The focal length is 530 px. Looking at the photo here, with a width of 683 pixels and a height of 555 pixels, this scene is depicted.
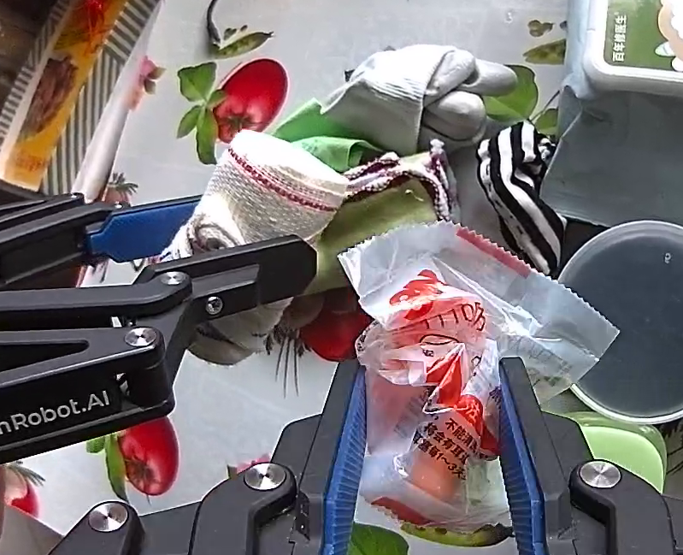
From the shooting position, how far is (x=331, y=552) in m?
0.073

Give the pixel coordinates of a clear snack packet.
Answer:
[451,368]

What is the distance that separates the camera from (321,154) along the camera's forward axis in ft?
0.893

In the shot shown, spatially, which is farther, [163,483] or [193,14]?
[193,14]

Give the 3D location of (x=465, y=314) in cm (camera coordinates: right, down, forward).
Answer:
(2.8, 0.9, 11.7)

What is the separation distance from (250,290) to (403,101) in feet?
0.460

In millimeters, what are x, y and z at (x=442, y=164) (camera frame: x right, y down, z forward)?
(48, -54, 244)

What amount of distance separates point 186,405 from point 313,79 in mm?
227

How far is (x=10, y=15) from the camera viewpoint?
56.1cm

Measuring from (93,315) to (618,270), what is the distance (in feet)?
0.531

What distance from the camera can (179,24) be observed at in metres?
0.408

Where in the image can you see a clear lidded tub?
[648, 321]

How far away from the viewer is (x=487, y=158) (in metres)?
0.211

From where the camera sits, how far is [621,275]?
16.3 centimetres

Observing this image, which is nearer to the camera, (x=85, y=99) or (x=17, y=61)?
(x=85, y=99)

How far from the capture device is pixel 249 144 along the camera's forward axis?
16.0cm

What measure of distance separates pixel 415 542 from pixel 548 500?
0.192 metres

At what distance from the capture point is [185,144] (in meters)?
0.381
